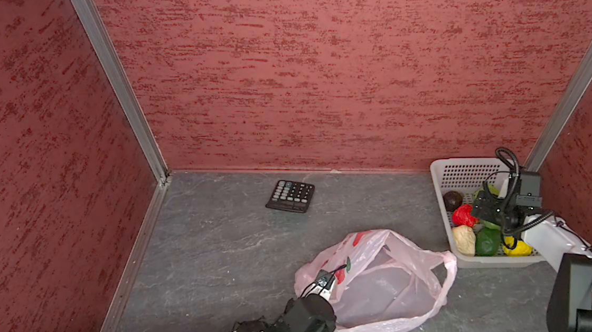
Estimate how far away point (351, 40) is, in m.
0.924
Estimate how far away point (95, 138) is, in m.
0.926
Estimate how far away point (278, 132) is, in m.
1.144
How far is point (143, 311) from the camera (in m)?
0.932
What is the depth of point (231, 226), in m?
1.104
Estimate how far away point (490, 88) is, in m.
1.041
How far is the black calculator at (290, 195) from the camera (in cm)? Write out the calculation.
Opposite edges: (270, 192), (311, 198)
Actual size ≈ 12.6 cm
Size in pixels = √((311 - 270)² + (198 - 192)²) = 41 px
Focal length ≈ 380 px
Distance from the camera = focal length × actual size / size in pixels = 380 × 12.6 / 41 = 116.8 cm
